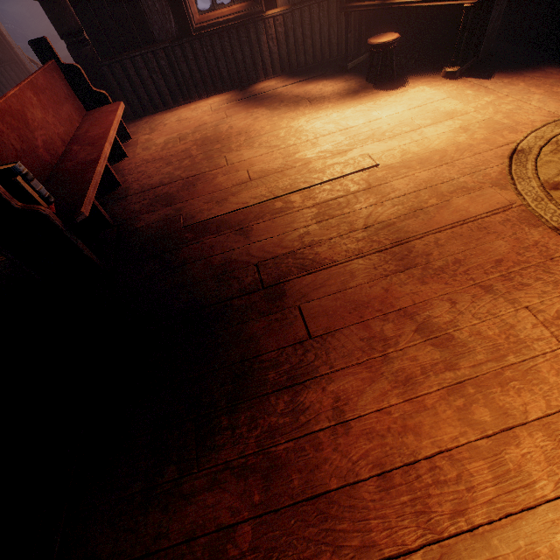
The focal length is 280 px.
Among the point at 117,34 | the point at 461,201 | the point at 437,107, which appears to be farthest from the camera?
the point at 117,34

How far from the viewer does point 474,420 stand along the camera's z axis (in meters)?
1.30

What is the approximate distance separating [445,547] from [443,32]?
5.46m

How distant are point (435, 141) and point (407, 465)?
9.56 ft

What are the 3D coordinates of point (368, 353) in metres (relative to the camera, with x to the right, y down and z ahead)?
(0.50, 0.42, 1.59)

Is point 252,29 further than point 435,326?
Yes

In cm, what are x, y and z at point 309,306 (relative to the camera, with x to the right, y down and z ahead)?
(19, 18, 186)

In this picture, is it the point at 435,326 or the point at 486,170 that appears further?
the point at 486,170

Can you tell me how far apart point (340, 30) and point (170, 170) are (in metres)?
4.03

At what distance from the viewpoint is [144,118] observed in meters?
4.93

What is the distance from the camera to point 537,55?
367cm

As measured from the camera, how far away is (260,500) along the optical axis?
49.5 inches

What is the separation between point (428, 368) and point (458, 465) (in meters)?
0.43

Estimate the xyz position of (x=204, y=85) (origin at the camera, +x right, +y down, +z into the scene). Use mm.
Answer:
(-1323, -3403, 4895)

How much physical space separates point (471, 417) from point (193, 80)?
5.87 meters

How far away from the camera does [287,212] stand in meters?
2.54

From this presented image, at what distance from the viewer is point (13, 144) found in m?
2.40

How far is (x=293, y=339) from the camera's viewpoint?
173 cm

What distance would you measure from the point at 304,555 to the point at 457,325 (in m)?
1.33

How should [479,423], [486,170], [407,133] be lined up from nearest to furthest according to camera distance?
[479,423]
[486,170]
[407,133]

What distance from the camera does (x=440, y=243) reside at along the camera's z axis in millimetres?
1994

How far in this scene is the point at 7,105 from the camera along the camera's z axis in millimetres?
2475

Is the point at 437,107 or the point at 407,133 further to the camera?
the point at 437,107
